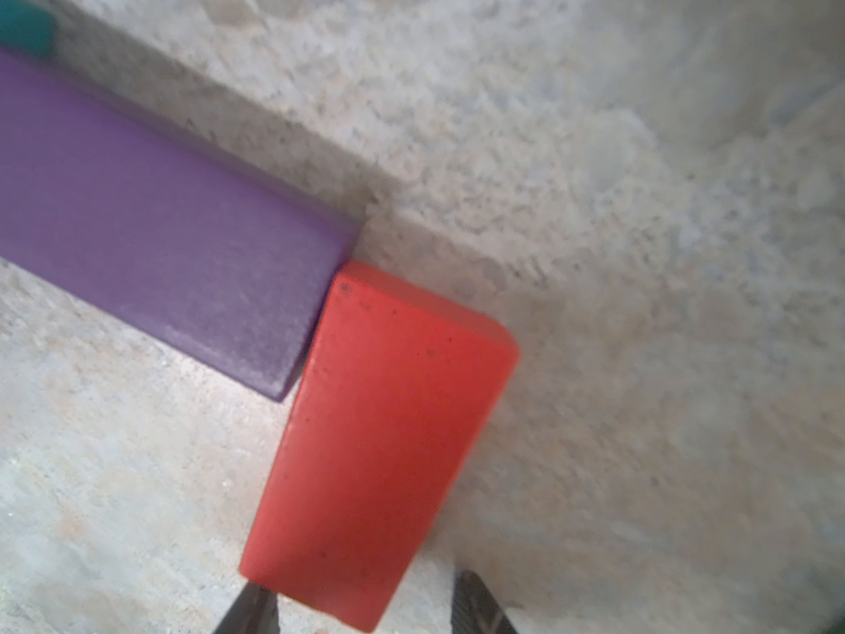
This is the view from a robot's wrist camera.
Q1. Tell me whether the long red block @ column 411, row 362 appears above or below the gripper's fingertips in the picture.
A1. above

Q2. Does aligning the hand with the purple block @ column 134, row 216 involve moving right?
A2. no

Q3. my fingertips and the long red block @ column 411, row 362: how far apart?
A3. 56 mm

